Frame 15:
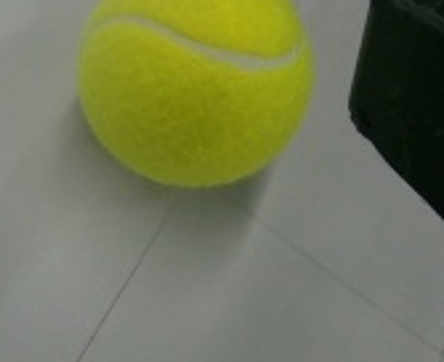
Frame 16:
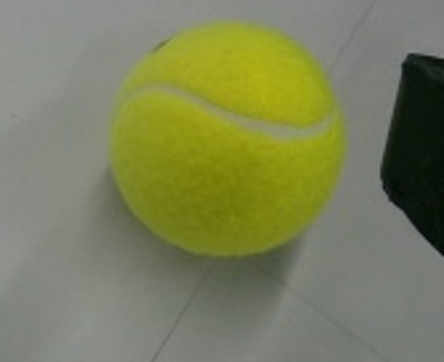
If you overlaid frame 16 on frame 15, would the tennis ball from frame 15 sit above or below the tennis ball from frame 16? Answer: Above
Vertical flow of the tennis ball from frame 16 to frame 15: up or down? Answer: Up
